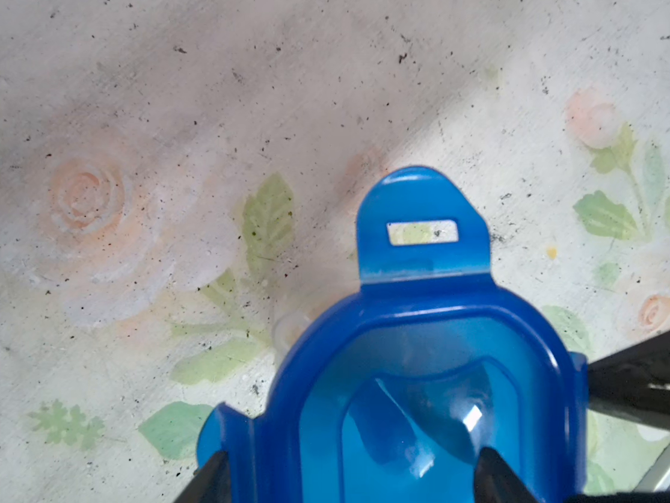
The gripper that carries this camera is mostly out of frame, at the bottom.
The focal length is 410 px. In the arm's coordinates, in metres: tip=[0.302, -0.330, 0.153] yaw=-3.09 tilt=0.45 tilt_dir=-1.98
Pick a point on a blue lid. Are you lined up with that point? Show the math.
Blue lid: at (432, 369)
Going straight down, the gripper lands at: (356, 468)
Offset right in the picture ≈ 0.020 m
Offset up in the picture ≈ 0.021 m
Picture right, in the arm's axes = (cos(yaw), sin(yaw)) = (cos(-3.09), sin(-3.09)) = (-0.999, -0.052)
Picture up, in the arm's axes = (-sin(yaw), cos(yaw)) = (0.052, -0.999)
Move = offset right · picture right + offset up · picture up = 0.020 · (-0.999, -0.052) + 0.021 · (0.052, -0.999) = (-0.019, -0.022) m
New position = tip + move = (0.302, -0.330) + (-0.019, -0.022) = (0.283, -0.352) m
Distance to move = √((-0.019)² + (-0.022)²) = 0.029 m
Lined up (within 0.02 m)? 0.029 ≥ 0.02, so no
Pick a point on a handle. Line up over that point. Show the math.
Handle: at (448, 259)
Going straight down, the gripper lands at: (356, 468)
Offset right in the picture ≈ 0.023 m
Offset up in the picture ≈ 0.047 m
Picture right, in the arm's axes = (cos(yaw), sin(yaw)) = (cos(-3.09), sin(-3.09)) = (-0.999, -0.052)
Picture up, in the arm's axes = (-sin(yaw), cos(yaw)) = (0.052, -0.999)
Move = offset right · picture right + offset up · picture up = 0.023 · (-0.999, -0.052) + 0.047 · (0.052, -0.999) = (-0.021, -0.048) m
New position = tip + move = (0.302, -0.330) + (-0.021, -0.048) = (0.281, -0.378) m
Distance to move = √((-0.021)² + (-0.048)²) = 0.052 m
Lined up before moving (within 0.02 m)? 0.052 ≥ 0.02, so no
